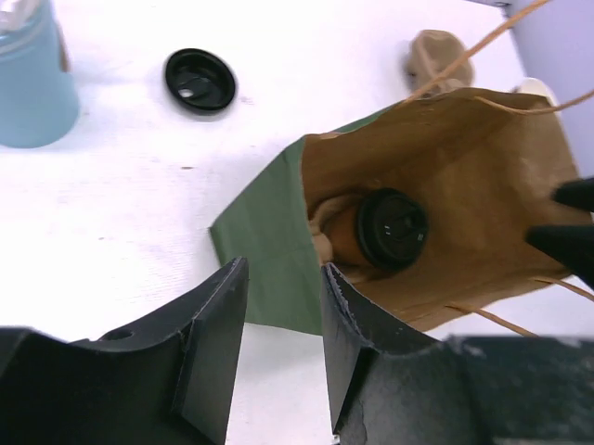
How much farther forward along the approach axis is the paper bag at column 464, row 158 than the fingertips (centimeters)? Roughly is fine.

The paper bag at column 464, row 158 is 19 centimeters ahead.

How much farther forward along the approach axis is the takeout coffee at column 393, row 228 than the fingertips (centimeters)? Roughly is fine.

The takeout coffee at column 393, row 228 is 15 centimeters ahead.

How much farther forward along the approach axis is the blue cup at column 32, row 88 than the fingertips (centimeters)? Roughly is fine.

The blue cup at column 32, row 88 is 20 centimeters ahead.

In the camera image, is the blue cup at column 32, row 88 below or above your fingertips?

The blue cup at column 32, row 88 appears above the fingertips in the camera image.

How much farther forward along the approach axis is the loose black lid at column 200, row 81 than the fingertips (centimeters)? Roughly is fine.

The loose black lid at column 200, row 81 is 35 centimeters ahead.

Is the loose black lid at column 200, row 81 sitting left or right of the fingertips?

Left!

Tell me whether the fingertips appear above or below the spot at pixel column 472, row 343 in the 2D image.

In the 2D image, the fingertips are above the spot at pixel column 472, row 343.

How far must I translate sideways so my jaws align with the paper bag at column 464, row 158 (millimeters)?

163 millimeters to the right, roughly.

